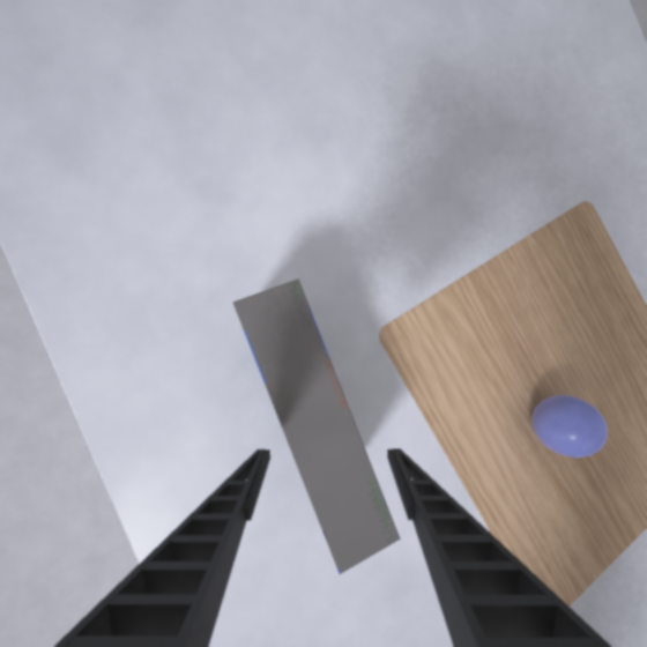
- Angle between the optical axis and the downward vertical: 12°
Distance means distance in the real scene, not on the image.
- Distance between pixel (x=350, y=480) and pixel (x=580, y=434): 21.7 cm
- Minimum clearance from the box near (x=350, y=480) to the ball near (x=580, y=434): 17.3 cm
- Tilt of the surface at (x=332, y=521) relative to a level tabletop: 0°
